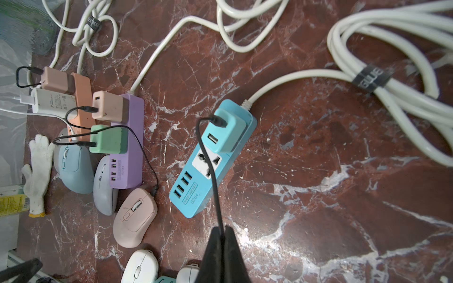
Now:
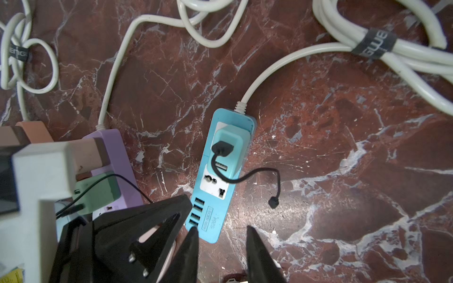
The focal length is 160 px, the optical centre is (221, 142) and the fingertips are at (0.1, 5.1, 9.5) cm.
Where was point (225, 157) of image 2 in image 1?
[216, 127]
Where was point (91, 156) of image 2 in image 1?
[115, 109]
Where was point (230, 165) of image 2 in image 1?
[219, 139]
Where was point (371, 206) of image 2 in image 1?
[342, 231]
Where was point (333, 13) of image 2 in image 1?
[339, 45]
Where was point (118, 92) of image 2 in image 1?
[153, 70]
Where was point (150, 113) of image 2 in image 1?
[172, 93]
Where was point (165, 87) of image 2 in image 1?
[191, 75]
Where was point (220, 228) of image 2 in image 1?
[198, 206]
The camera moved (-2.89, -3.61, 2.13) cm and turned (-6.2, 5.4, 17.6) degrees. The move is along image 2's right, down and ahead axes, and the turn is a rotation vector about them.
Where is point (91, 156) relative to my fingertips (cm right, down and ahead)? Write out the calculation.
Same point in image 1: (115, 109)
Lens distortion: small, but non-square pixels can throw off triangulation
Depth ≈ 21.5 cm
Right of the camera = (x - centre x) * depth / focal length = (91 - 221) * 21.5 / 160 = -17.5 cm
Down from the camera = (y - centre y) * depth / focal length = (156 - 142) * 21.5 / 160 = 1.9 cm
Offset = (right, down, depth) - fingertips = (-17.5, 1.9, 21.5) - (0.1, 5.1, 9.5) = (-17.6, -3.2, 12.0) cm
Would the fingertips close on that exact spot? no
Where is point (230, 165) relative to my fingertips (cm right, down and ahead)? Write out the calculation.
Same point in image 1: (219, 139)
Lens distortion: small
With the camera's turn undone = (219, 139) rotated by (6.2, -5.4, -17.6) degrees = (201, 125)
Parallax in y = 125 - 165 = -40 px
Pixels from centre = 125 - 142 = -17 px
Depth = (focal length * move down - pixels from centre * move ahead) / parallax = (160 * (-3.61) - (-17) * 2.13) / (-40) = (-577.6 - (-36.21)) / (-40) = -541.39 / (-40) = 13.5 cm
Right of the camera ≈ 0.8 cm
Down from the camera ≈ 1.8 cm
Offset = (right, down, depth) - fingertips = (0.8, 1.8, 13.5) - (0.1, 5.1, 9.5) = (0.7, -3.3, 4.0) cm
Would the fingertips close on that exact spot? no
